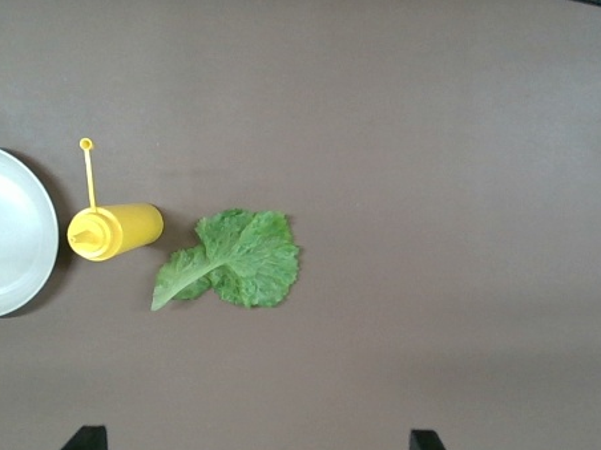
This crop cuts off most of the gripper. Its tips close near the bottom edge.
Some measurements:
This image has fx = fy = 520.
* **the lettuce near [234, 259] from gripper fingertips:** 0.413 metres
